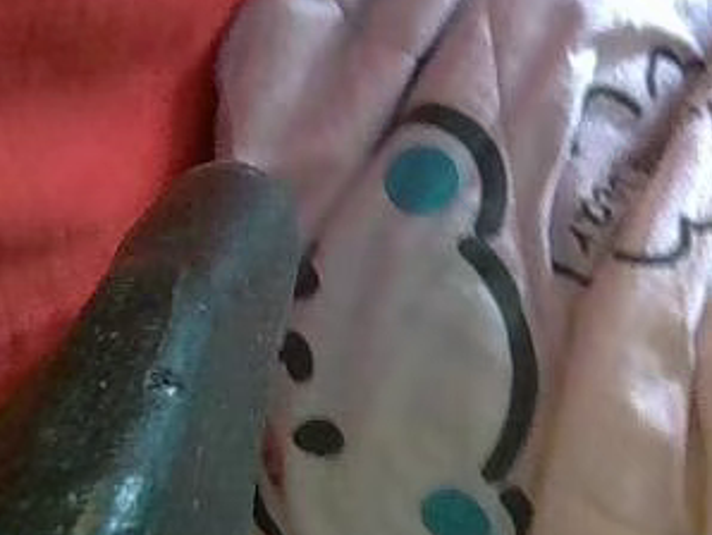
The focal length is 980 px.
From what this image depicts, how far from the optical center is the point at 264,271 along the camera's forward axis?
0.091m

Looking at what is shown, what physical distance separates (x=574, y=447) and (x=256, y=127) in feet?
0.530

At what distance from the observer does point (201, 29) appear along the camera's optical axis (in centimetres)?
32.9

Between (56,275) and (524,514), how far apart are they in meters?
0.182

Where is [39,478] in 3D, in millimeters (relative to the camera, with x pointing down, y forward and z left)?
(12, 61, 19)

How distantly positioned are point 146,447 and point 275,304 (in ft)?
0.116

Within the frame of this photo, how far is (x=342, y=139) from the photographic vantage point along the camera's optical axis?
1.171 ft

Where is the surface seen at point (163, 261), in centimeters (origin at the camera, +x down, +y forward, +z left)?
(-0.1, 7.9, 1.5)

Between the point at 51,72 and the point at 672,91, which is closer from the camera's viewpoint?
the point at 51,72

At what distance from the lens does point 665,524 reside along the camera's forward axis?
31.8cm

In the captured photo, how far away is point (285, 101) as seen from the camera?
357 mm

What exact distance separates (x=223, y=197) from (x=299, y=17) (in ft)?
0.885

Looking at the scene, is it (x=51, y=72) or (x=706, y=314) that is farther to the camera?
(x=706, y=314)

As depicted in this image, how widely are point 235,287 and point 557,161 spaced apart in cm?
28.0

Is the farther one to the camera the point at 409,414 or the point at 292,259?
the point at 409,414

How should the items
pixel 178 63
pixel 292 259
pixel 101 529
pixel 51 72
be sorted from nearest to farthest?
pixel 101 529, pixel 292 259, pixel 51 72, pixel 178 63

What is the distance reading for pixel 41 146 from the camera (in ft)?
0.914

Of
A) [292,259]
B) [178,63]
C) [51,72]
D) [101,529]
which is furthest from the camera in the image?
[178,63]

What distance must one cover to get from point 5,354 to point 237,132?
4.33 inches

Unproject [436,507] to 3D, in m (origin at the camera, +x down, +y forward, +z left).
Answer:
(0.089, 0.370, -0.031)

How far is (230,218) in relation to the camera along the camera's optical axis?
3.52 inches

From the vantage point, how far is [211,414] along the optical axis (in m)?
0.072

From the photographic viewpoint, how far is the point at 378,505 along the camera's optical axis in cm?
38.3
